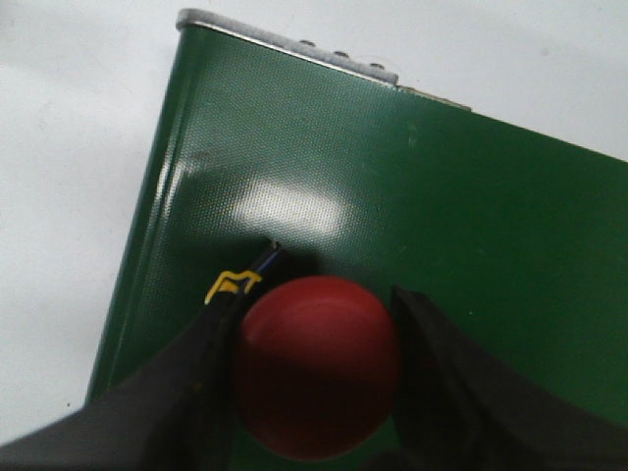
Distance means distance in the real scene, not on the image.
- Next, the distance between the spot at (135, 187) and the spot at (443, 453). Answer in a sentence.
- It's about 7.5 in.
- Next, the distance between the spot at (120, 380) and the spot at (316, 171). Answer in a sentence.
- It's about 3.9 in.
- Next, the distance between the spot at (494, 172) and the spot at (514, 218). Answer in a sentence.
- It's about 0.8 in.
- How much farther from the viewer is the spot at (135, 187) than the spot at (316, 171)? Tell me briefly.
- Roughly 2.1 in farther from the camera.
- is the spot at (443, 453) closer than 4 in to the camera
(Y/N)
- Y
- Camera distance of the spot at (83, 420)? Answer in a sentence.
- That's 2.5 in.
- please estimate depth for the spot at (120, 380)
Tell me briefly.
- Approximately 6.5 in.
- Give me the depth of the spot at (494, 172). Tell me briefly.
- Somewhere near 7.5 in.
